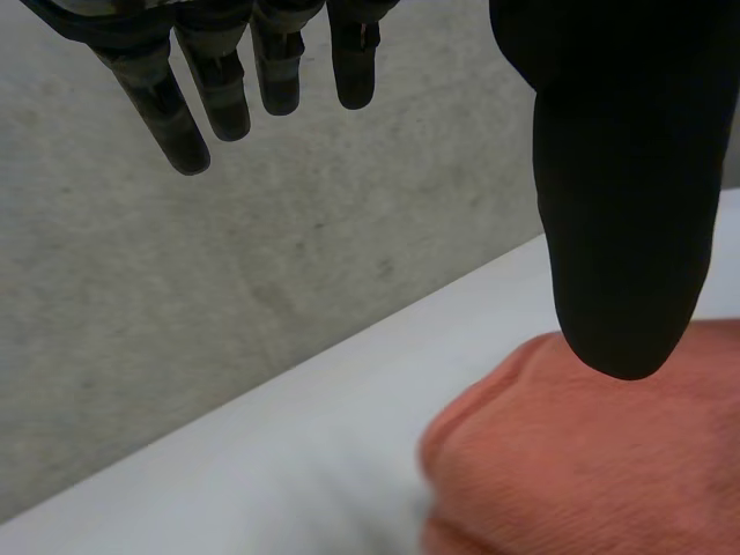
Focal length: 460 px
Question: Depth of the spot at pixel x=221, y=409 from the viewer? I need it in millimetres. Return JSON.
Answer: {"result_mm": 583}

Question: Find the distance between the spot at pixel x=37, y=253 and the camera. I need it in millimetres. Return JSON.
Answer: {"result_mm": 510}

Question: Which of the two, the spot at pixel x=327, y=298 or the spot at pixel x=94, y=276, is further from the camera? Return JSON.
Answer: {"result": "spot at pixel x=327, y=298"}

Question: distance from the spot at pixel x=37, y=186 to the spot at pixel x=221, y=409? I need it in millimetres. Return JSON.
Answer: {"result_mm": 338}

Question: The spot at pixel x=37, y=186 or the spot at pixel x=302, y=539: which one is farther away from the camera? Return JSON.
Answer: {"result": "spot at pixel x=37, y=186"}

